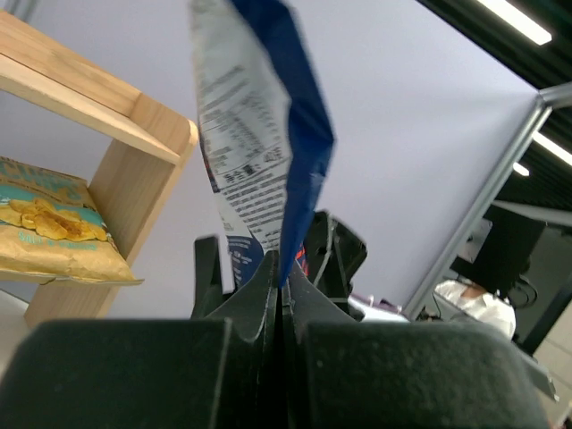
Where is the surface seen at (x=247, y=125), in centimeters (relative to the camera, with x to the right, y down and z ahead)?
(-1.5, -3.3, 12.6)

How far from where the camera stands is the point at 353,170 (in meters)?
0.763

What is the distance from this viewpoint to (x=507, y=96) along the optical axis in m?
0.768

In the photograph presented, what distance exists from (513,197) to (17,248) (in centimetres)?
463.0

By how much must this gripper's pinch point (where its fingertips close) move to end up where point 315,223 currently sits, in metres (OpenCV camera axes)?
(0.025, -0.014, 0.143)

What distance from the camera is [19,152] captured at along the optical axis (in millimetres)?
725

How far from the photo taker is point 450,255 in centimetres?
80.7

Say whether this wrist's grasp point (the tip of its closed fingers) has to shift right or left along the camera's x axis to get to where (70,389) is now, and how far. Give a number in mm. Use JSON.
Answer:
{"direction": "left", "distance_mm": 17}

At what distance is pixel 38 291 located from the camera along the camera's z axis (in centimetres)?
64.3

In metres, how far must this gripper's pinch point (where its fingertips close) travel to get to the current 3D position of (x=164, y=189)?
0.412

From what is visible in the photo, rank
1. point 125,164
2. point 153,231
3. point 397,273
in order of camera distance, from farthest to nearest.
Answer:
point 397,273
point 153,231
point 125,164

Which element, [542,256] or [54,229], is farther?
[542,256]

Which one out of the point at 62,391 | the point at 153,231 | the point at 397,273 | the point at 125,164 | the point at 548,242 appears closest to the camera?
the point at 62,391

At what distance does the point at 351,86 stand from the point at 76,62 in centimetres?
50.1

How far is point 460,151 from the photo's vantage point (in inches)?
30.71

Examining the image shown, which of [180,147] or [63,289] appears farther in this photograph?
[63,289]

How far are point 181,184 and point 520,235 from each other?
812 mm

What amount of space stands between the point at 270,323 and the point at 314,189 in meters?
0.044

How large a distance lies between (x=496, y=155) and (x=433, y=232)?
0.741 ft

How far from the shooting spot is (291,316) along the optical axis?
0.265ft

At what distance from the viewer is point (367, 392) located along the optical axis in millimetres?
30

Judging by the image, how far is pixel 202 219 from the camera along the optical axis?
29.96 inches

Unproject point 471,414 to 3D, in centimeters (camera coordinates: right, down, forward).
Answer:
(1.5, 1.6, 2.9)

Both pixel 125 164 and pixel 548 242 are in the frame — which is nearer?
pixel 125 164

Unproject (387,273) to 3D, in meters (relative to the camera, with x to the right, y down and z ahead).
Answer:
(0.235, 0.130, 0.817)

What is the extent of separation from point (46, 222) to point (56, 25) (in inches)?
17.91

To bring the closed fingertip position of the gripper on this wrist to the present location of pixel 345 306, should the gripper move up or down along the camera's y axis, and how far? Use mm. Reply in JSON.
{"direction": "down", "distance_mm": 48}
